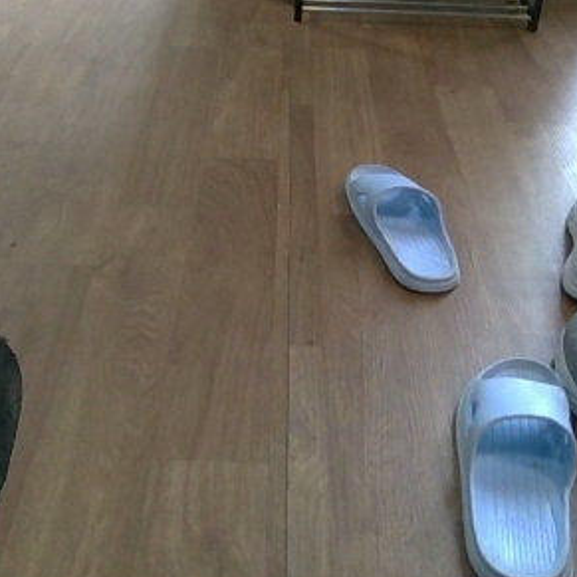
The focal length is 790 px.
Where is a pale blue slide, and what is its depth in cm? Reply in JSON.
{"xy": [512, 425], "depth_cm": 69.6}
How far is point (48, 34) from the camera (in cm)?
153.9
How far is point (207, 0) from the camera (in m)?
1.707
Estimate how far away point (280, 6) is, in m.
1.671
